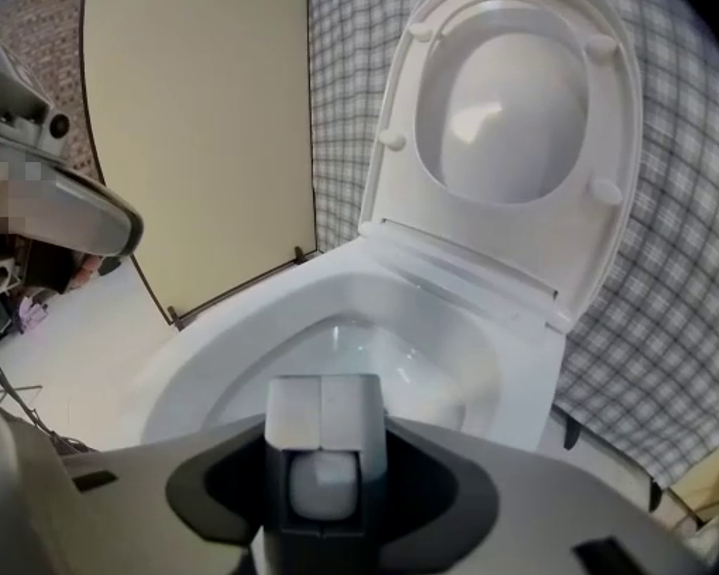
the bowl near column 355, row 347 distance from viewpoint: 0.40 meters
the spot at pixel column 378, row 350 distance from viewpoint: 0.39 meters
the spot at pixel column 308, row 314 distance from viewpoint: 0.31 meters
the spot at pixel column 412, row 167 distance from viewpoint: 0.32 meters
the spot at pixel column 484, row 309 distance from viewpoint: 0.26 meters
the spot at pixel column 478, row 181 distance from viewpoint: 0.30 meters
